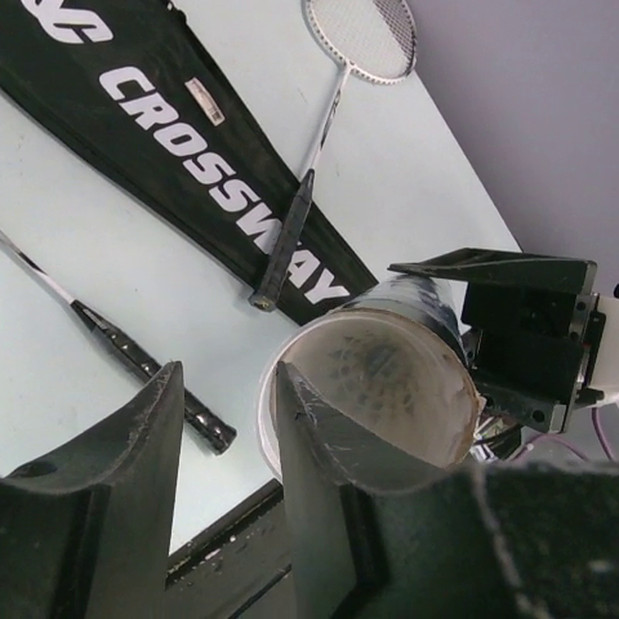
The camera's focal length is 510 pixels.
How far forward along the gripper's axis does the glossy black handle located at column 143, row 366 sit relative to the gripper's fingertips? Roughly is fine. 18 cm
left or right to line up w/ the glossy black handle located at column 143, row 366? left
